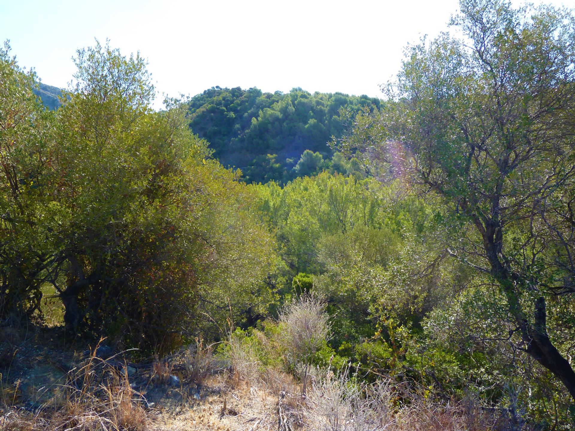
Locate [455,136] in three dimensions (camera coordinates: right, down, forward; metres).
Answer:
(2.41, -1.14, 4.98)

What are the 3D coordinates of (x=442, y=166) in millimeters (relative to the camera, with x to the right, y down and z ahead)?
(2271, -722, 5074)

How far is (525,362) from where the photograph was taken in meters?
5.20

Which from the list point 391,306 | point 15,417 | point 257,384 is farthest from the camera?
point 391,306

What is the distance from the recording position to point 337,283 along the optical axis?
12.5 m

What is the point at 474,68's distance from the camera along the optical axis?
5328 millimetres

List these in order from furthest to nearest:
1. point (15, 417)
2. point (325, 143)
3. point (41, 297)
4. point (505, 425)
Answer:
point (325, 143) → point (41, 297) → point (505, 425) → point (15, 417)

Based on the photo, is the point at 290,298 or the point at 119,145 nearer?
the point at 119,145

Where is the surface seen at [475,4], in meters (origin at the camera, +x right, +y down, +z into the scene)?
(2.83, -3.18, 5.21)

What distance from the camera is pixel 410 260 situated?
249 inches

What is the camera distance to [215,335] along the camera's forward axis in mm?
7902

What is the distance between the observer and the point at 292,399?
155 inches

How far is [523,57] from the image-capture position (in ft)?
15.8

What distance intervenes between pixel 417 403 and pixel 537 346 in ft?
7.87

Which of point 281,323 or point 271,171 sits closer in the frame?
point 281,323

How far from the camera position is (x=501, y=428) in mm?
3674

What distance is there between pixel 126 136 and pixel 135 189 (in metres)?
0.90

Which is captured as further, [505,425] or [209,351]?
[209,351]

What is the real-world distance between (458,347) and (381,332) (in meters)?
4.63

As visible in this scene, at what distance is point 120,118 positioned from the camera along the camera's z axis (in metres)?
5.95

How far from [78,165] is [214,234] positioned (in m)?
2.43

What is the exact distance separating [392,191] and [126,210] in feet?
14.6

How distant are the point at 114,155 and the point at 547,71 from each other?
247 inches
